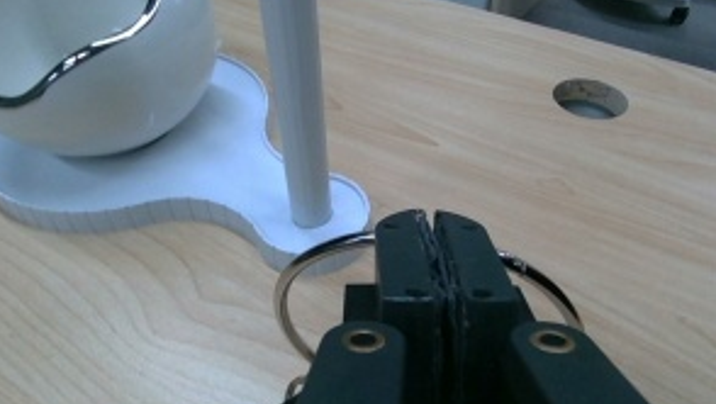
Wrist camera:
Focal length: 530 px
Quick one: the point at (108, 354) or the point at (74, 45), which is farther out from the camera?
Answer:
point at (74, 45)
What distance is the point at (54, 395) from the camera at, in inches?
Answer:
8.4
How far does the camera sit from the point at (28, 103), in inches?
Answer:
9.5
which is deeper the point at (510, 217) or the point at (91, 32)
Answer:
point at (91, 32)
